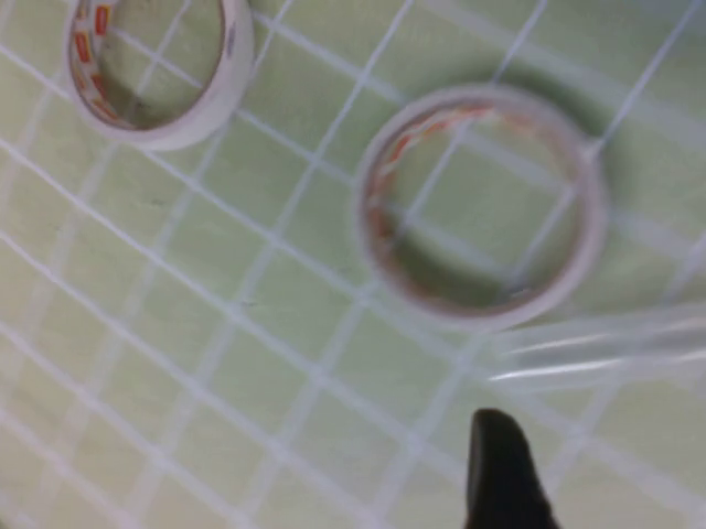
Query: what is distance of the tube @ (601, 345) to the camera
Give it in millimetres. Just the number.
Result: 269
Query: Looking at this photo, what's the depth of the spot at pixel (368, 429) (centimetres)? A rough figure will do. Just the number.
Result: 30
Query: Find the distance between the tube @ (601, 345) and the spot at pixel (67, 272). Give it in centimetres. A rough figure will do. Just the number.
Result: 26
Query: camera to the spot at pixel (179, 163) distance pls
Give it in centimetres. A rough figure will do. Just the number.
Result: 32
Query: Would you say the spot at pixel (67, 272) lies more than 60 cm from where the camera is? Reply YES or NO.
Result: NO
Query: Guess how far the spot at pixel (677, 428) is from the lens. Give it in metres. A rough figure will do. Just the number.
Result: 0.26
